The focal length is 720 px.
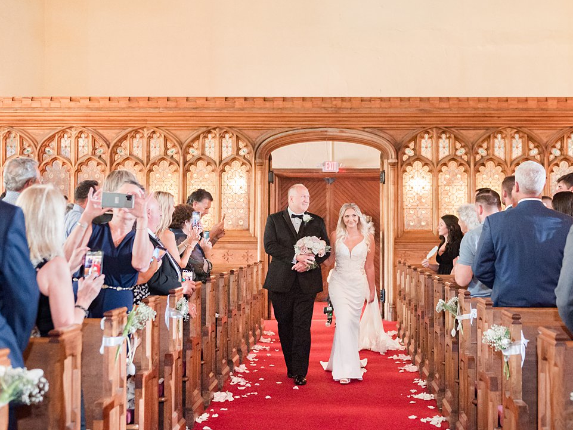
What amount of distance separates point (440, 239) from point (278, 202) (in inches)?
190

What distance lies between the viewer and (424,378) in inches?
268

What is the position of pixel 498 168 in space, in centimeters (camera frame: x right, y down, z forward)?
(333, -73, 1124)

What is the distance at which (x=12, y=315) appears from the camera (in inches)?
98.2

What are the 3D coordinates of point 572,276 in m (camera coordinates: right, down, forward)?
(1.28, 0.27, 3.19)

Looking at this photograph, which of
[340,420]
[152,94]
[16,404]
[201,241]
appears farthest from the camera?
[152,94]

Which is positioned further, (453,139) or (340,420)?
(453,139)

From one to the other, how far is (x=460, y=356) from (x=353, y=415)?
0.93m

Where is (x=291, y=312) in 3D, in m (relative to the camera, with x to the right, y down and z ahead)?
(0.05, 0.89, 6.62)

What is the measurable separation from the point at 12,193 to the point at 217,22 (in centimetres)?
1011

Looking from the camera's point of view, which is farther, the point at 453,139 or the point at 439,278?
the point at 453,139

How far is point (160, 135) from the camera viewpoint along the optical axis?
11432 mm

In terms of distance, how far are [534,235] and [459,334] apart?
4.99ft

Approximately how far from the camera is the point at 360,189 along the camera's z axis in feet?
48.5

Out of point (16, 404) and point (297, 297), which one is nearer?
point (16, 404)

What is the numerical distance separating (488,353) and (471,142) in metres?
7.63

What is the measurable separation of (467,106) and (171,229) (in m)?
6.61

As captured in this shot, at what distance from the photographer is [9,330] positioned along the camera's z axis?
8.20 feet

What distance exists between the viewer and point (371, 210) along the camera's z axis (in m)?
14.9

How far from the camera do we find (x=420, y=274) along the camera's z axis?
285 inches

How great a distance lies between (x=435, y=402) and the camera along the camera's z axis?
592cm

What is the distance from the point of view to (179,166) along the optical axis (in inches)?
449

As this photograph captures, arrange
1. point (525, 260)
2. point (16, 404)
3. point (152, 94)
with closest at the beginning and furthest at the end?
point (16, 404), point (525, 260), point (152, 94)
